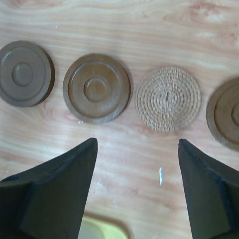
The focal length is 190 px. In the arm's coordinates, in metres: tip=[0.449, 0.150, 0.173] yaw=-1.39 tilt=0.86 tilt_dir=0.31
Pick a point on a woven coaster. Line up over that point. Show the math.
Woven coaster: pixel (168, 98)
Going straight down, the gripper lands at: (155, 129)
Error right in the picture ~ 0.019 m
Error up in the picture ~ 0.047 m
Picture right, in the arm's axes = (cos(yaw), sin(yaw)) = (cos(-1.39), sin(-1.39)) = (0.180, -0.984)
Picture up, in the arm's axes = (-sin(yaw), cos(yaw)) = (0.984, 0.180)
Move = error right * picture right + error up * picture up = 0.019 * (0.180, -0.984) + 0.047 * (0.984, 0.180) = (0.050, -0.010) m
New position = tip + move = (0.449, 0.150) + (0.050, -0.010) = (0.499, 0.140) m
Length of the move = sqrt(0.050**2 + (-0.010)**2) = 0.051 m
Lined up before moving (within 0.02 m)? 0.051 >= 0.02, so no
